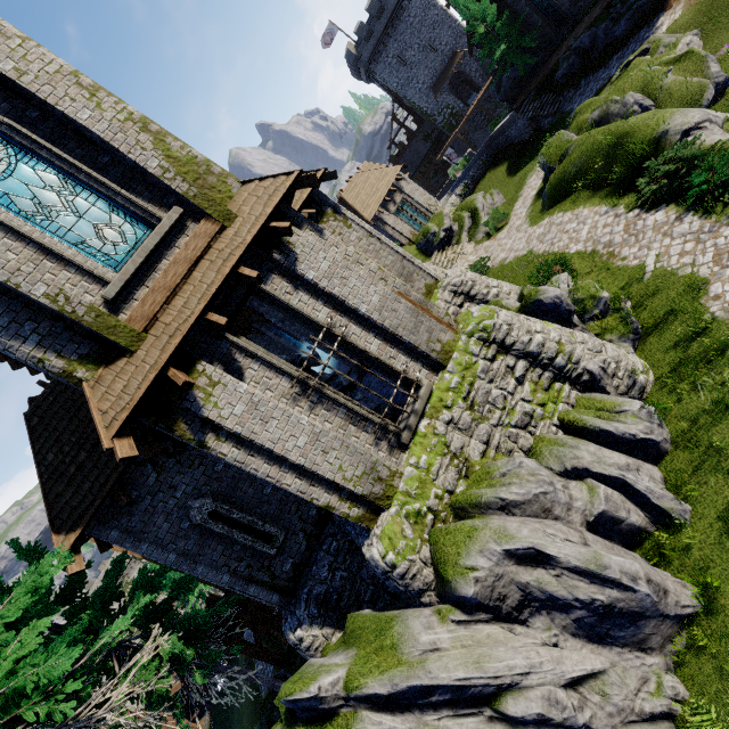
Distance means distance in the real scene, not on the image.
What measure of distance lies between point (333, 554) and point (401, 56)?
58.4 metres

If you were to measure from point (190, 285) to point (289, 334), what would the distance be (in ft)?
61.7

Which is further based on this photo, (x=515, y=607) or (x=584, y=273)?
(x=584, y=273)

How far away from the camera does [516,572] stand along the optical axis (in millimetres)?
6980

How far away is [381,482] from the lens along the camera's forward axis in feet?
27.6

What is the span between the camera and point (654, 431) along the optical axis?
8.62 meters

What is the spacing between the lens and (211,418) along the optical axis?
738cm

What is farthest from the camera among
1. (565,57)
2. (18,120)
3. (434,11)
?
(434,11)

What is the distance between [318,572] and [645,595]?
7557 millimetres

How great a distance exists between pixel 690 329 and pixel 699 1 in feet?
74.5

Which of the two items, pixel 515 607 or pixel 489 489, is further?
pixel 489 489

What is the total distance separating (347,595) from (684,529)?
820cm

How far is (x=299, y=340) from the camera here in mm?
26672

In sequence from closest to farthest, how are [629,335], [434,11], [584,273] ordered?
1. [629,335]
2. [584,273]
3. [434,11]

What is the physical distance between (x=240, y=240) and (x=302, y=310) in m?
2.00

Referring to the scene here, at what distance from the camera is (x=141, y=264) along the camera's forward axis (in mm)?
7492

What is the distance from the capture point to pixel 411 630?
7.03 m

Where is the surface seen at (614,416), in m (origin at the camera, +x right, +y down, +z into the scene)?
(6.13, 1.27, 8.94)

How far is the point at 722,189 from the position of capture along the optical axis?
1114 centimetres

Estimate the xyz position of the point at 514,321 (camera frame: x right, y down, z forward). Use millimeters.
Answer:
(4032, -1150, 9812)

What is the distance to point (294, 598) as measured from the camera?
1018 centimetres

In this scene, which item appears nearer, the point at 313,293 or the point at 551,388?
the point at 313,293

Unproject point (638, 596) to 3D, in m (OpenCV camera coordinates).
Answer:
(4.82, 4.08, 6.41)
